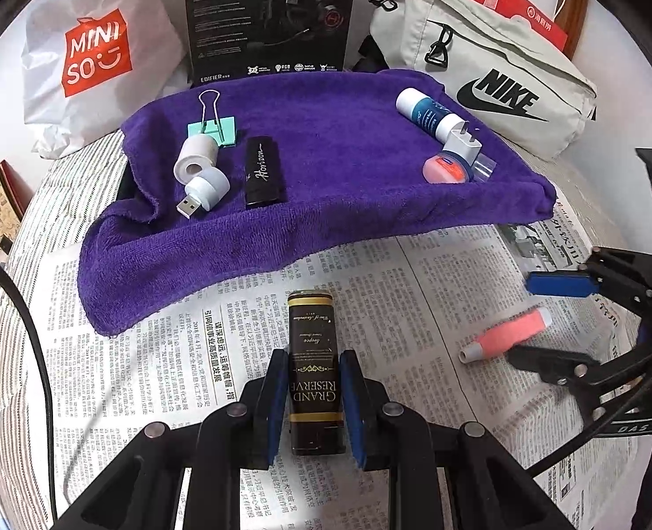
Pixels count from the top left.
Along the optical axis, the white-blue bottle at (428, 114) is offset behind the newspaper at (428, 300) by 80 millimetres.
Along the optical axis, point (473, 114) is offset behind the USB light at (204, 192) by 149 millimetres.
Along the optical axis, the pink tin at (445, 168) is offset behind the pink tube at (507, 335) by 55 millimetres.
